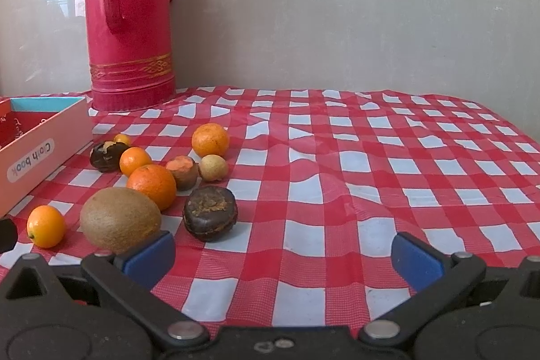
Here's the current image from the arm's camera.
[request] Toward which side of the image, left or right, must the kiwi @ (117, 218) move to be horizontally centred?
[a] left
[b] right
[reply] b
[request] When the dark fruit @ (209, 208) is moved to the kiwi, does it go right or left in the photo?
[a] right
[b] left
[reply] b
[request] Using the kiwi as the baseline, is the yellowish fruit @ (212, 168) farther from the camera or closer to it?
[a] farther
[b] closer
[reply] a
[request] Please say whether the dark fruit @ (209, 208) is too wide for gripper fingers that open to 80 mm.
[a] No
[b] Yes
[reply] a
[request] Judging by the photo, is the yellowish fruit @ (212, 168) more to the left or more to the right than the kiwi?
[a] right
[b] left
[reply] a
